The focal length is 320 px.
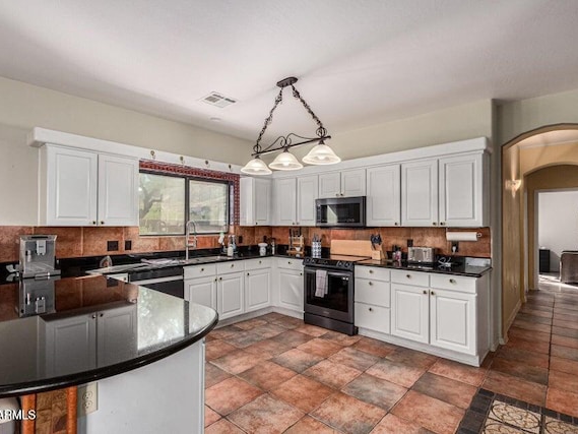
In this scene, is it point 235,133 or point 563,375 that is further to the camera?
point 235,133

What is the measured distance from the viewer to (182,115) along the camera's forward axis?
398 centimetres

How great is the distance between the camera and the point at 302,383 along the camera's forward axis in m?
2.74

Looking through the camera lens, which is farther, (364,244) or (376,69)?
(364,244)

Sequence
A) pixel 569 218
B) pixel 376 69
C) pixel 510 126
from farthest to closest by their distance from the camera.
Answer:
pixel 569 218
pixel 510 126
pixel 376 69

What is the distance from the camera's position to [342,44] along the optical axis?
7.82 feet

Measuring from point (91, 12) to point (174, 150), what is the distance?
226 centimetres

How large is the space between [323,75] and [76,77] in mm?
2231

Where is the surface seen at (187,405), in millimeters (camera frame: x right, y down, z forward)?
(-432, 799, 1378)

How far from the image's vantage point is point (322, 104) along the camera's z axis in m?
3.58

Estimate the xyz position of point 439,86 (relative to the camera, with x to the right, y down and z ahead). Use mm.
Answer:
(1452, -1256, 3135)

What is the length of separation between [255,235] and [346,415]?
11.0 feet

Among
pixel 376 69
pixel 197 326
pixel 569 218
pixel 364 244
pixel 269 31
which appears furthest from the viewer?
pixel 569 218

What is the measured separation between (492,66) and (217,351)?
3686 millimetres

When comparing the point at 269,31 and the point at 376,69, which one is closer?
the point at 269,31

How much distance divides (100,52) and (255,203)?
9.23 ft

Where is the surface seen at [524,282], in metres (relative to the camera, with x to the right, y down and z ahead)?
(4.23, 1.17, 5.82)

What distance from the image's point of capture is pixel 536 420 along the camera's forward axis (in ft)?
7.39

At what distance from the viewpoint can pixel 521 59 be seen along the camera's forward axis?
2.61 metres

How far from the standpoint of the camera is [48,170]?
2.95 metres

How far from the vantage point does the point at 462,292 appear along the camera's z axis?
3.12 m

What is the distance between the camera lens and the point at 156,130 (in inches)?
159

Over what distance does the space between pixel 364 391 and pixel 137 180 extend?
308cm
